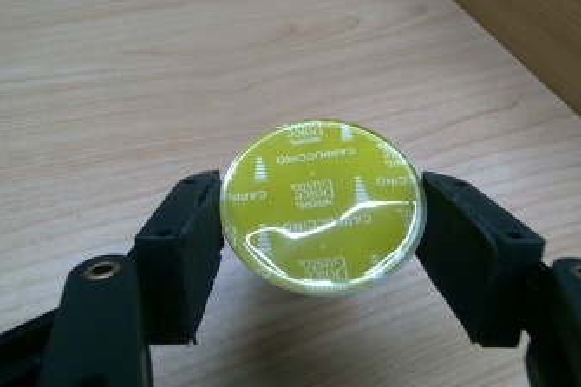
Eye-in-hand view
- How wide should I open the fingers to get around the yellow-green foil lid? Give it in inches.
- 1.8 inches.
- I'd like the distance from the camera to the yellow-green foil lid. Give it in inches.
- 3.3 inches.
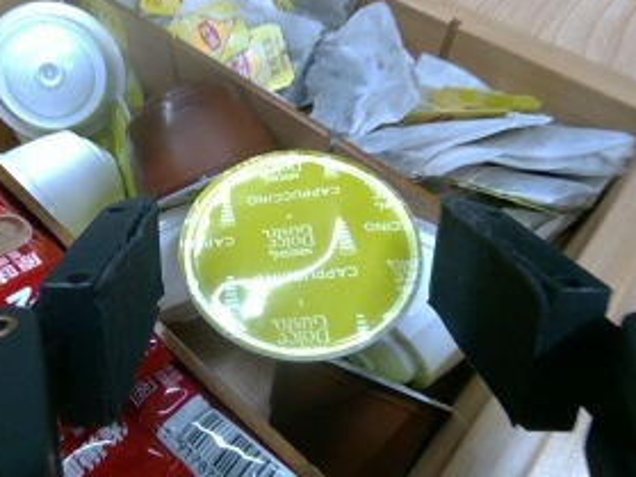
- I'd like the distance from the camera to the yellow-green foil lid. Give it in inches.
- 4.2 inches.
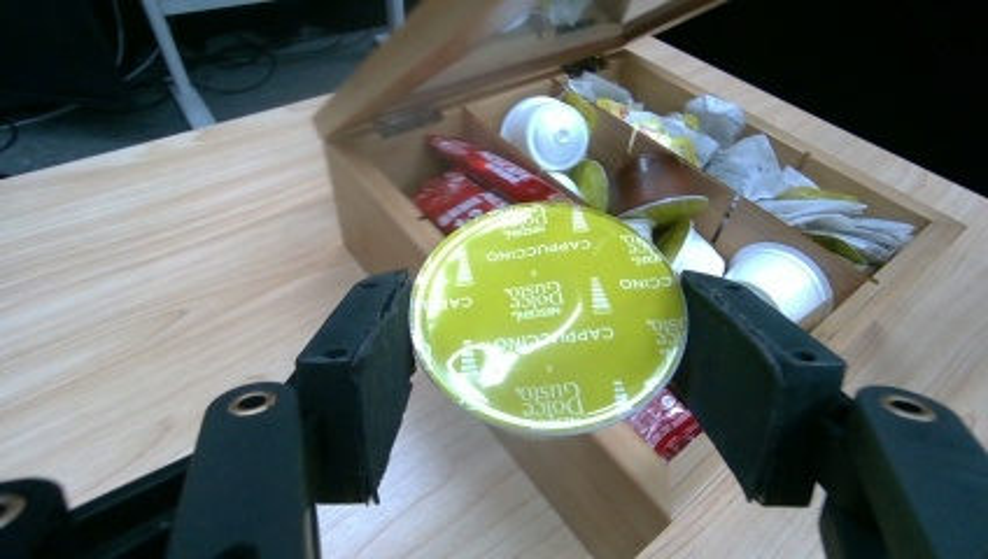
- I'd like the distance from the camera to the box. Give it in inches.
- 6.2 inches.
